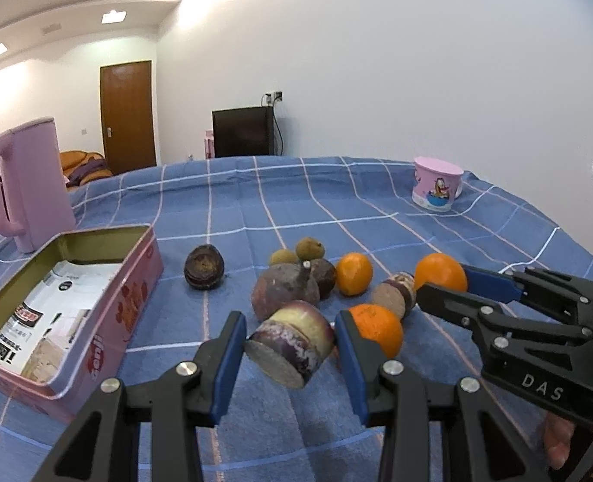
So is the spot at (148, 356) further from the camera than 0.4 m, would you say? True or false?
False.
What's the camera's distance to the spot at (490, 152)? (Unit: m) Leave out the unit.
0.82
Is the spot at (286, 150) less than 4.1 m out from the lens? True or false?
True.
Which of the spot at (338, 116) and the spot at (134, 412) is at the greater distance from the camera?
spot at (338, 116)
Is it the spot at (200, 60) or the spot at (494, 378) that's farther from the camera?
spot at (200, 60)
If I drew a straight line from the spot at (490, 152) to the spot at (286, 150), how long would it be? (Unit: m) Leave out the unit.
1.29
